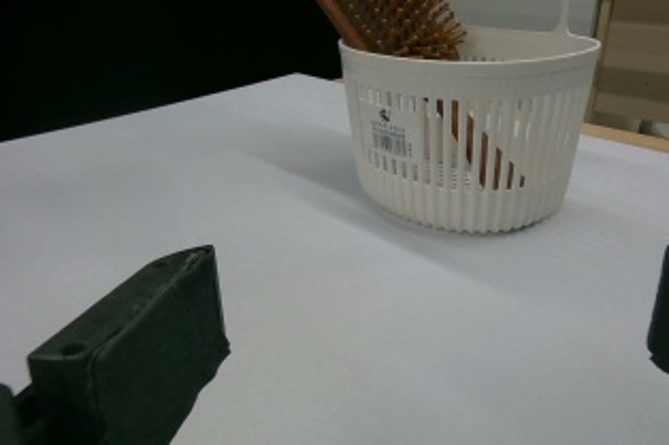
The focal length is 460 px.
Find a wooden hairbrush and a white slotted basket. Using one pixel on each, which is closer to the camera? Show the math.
Wooden hairbrush: pixel (393, 18), depth ≈ 30.3 cm
White slotted basket: pixel (467, 122), depth ≈ 24.0 cm
Comparison: 24.0 < 30.3
Answer: white slotted basket
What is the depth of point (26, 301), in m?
0.240
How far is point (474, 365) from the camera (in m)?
0.193
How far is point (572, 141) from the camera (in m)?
0.269
